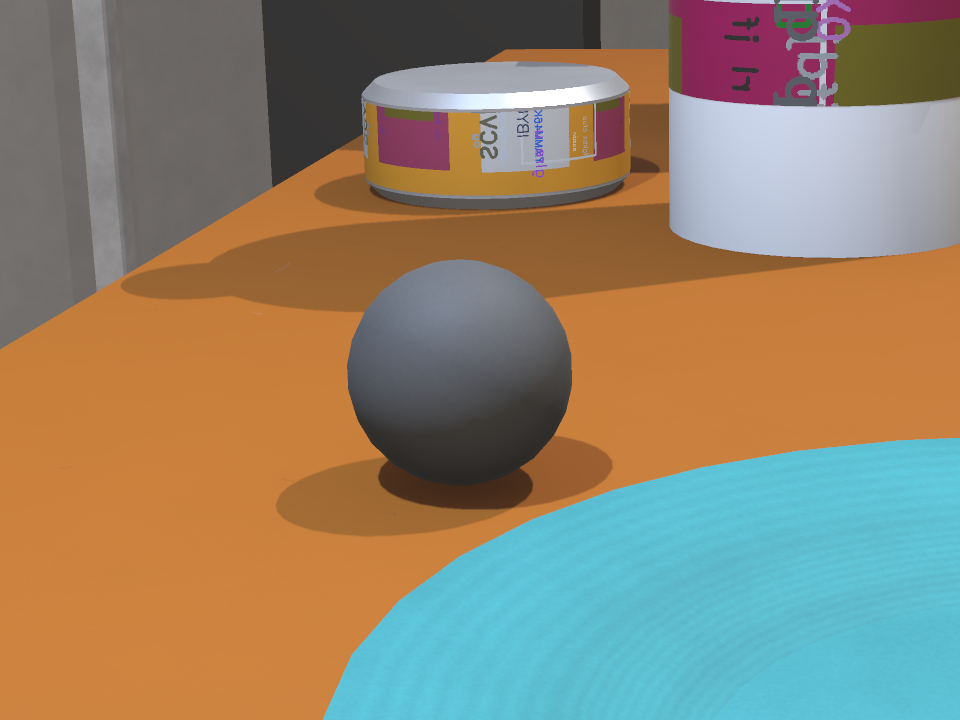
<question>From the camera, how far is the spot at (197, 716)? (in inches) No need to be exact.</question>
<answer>10 inches</answer>
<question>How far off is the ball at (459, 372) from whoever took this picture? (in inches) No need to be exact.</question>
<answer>13 inches</answer>
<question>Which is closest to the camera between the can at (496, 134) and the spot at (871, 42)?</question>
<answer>The spot at (871, 42)</answer>
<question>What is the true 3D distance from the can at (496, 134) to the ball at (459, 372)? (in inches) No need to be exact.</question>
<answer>10 inches</answer>
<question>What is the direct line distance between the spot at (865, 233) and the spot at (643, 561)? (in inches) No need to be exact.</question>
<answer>10 inches</answer>
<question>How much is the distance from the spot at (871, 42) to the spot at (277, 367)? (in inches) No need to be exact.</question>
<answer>7 inches</answer>
